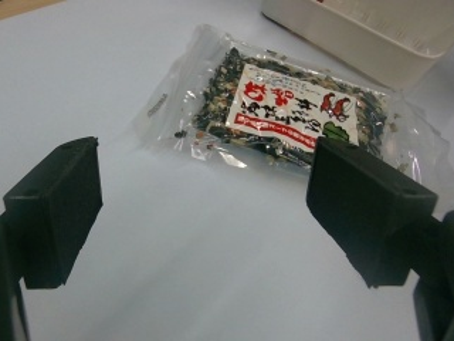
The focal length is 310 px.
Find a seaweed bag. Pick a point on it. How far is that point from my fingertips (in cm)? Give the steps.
Where the fingertips would meet: at (199, 157), depth: about 10.8 cm
Seaweed bag: at (243, 105), depth: about 28.7 cm
Ahead = object depth - fingertip depth = 28.7 - 10.8 = 17.9 cm
Right of the fingertips: about 4.9 cm
Down from the fingertips: about -5.6 cm
Distance = sqrt(ahead^2 + right^2 + down^2) = sqrt(17.9^2 + 4.9^2 + (-5.6)^2) = 19.4 cm
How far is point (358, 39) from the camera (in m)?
0.341
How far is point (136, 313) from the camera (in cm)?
18.8
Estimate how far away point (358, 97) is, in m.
0.320
